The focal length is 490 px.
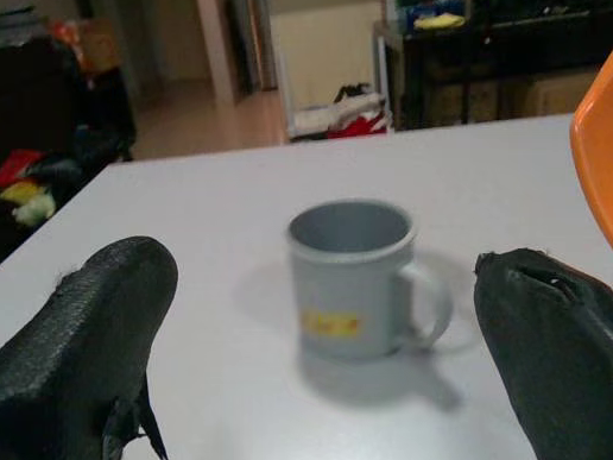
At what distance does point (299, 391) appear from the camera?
0.290m

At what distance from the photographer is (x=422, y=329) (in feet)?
1.045

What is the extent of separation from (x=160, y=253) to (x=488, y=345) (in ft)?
0.219

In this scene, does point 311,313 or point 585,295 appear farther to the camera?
point 311,313

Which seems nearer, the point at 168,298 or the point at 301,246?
the point at 168,298

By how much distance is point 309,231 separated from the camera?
1.099 feet

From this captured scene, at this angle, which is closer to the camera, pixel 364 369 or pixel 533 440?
pixel 533 440

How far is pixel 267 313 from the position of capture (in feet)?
1.164

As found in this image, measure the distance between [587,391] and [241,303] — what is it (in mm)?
313

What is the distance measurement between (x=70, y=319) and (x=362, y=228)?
28.4cm

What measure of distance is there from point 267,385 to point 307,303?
0.182 ft

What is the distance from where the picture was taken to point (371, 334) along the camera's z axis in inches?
11.82

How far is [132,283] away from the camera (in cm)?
7.8

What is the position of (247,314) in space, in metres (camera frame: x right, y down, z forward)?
(-0.044, 0.062, 0.356)

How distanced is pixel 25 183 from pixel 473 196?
1226mm

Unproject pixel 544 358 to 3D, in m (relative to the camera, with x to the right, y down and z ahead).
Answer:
(0.037, 0.020, 0.078)

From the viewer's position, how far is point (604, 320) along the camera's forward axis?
6.9cm

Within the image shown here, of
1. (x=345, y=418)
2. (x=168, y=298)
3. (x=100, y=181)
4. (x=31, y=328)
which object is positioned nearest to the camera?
(x=31, y=328)

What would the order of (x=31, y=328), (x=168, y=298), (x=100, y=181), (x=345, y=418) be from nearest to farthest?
(x=31, y=328), (x=168, y=298), (x=345, y=418), (x=100, y=181)

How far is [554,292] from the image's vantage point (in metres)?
0.077

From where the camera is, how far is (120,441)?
0.074m

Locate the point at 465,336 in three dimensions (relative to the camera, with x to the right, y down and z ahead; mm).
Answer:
(101, 68, 313)

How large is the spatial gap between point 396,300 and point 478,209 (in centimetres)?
20.5
